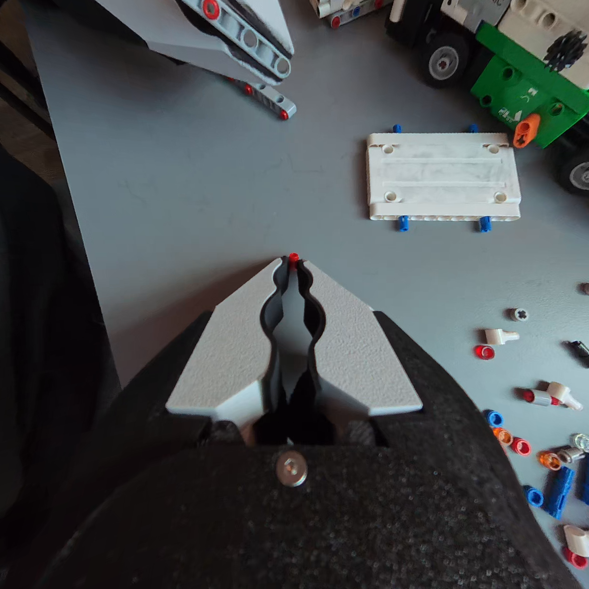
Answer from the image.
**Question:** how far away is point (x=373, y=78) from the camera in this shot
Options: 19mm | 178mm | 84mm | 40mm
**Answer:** 178mm

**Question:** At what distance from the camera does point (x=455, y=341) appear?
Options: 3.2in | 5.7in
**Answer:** 5.7in

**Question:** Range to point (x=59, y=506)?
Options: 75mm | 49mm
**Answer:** 49mm

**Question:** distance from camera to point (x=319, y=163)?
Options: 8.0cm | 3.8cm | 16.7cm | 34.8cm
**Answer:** 16.7cm

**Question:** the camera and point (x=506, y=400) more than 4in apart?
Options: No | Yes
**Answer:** Yes

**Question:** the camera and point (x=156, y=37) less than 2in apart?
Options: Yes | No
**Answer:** No

